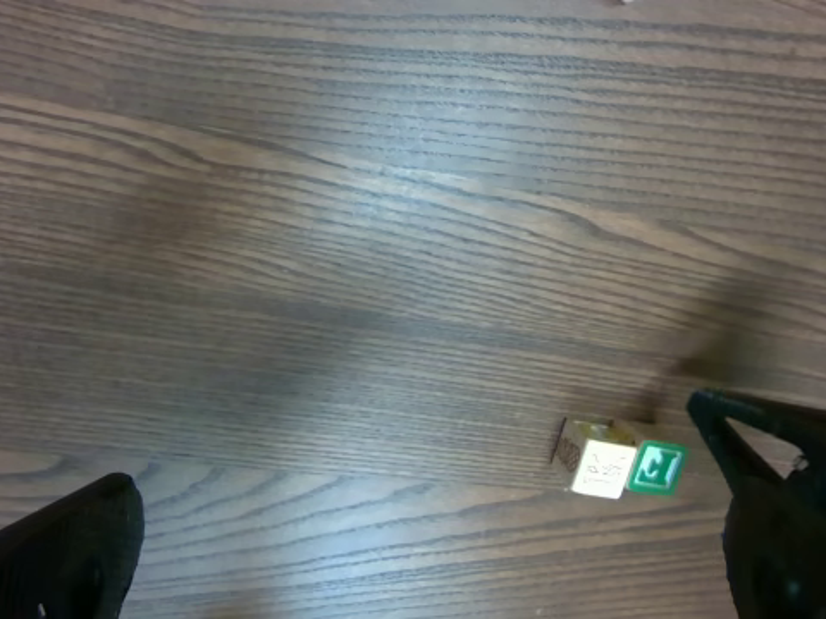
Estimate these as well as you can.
Input: Would a 20 centimetres advance of the gripper push its fingertips past the spot where they're even with the pale block near (604, 468)? (Y/N)
Output: Y
Input: Is the green block near (659, 468) at a distance of more than 58 centimetres from the gripper's fingertips, in a straight line? (Y/N)
Output: N
Input: The gripper should back off from the pale block near (604, 468); which way should it move sideways?
Output: left
